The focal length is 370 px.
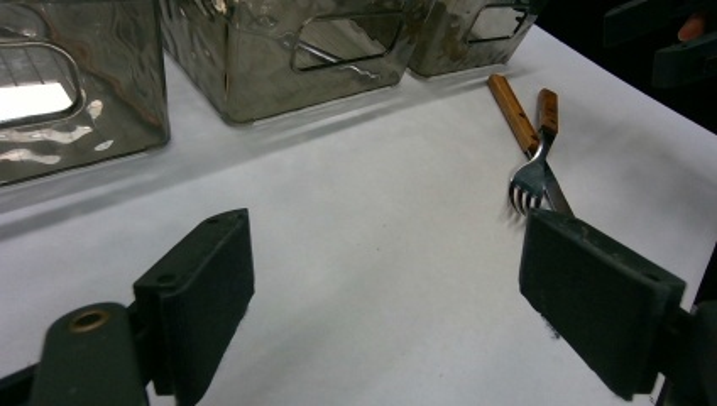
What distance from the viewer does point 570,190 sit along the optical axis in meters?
0.27

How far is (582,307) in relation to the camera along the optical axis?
0.08m

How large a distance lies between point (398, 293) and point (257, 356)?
68 millimetres

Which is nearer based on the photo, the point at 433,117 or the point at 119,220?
the point at 119,220

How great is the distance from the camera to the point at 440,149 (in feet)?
0.83

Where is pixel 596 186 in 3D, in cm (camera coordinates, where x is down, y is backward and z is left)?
(-1.3, -28.2, -18.4)

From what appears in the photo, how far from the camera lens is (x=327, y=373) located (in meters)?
0.14

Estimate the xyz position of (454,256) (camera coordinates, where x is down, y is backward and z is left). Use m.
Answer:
(0.028, -0.195, -0.051)

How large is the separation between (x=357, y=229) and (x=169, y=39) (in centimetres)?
16.4

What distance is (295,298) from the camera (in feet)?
0.51

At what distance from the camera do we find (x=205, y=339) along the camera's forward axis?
0.221 ft

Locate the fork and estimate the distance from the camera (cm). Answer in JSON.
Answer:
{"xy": [528, 181], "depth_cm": 25.1}

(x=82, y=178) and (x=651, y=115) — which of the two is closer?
(x=82, y=178)

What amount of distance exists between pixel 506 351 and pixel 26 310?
0.19 m

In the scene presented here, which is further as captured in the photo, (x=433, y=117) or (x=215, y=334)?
(x=433, y=117)

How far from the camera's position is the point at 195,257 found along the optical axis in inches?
2.71

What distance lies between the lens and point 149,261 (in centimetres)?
14.7

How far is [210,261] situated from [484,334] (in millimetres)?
142
